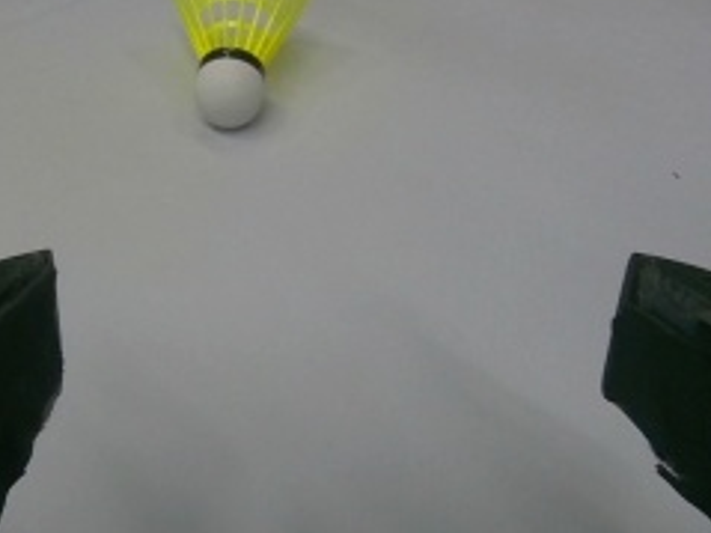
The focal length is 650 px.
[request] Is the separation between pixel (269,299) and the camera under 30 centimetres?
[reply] yes
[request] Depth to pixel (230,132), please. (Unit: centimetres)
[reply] 24.9 centimetres
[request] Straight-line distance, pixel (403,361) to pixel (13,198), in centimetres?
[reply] 14.6 centimetres
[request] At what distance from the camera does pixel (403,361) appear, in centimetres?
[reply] 18.1 centimetres
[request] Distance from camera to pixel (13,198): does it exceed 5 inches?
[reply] yes
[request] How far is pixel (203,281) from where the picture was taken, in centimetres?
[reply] 19.5 centimetres
